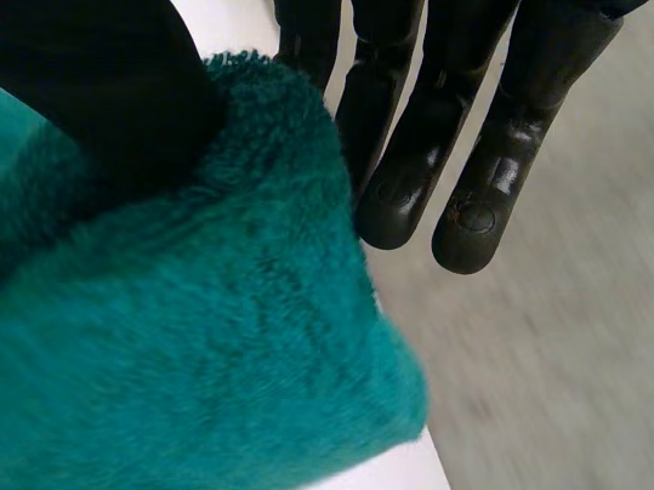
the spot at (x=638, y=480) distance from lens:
51.0 cm
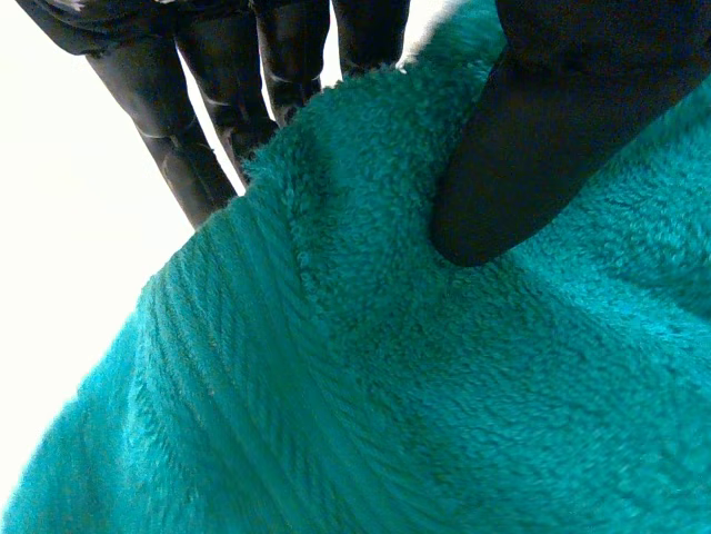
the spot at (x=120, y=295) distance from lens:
40.6 cm
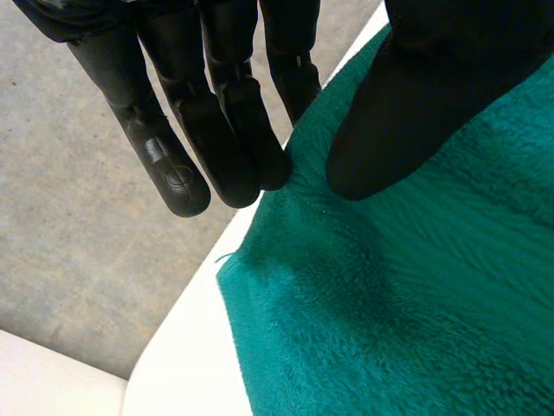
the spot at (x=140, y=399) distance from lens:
46.2 cm
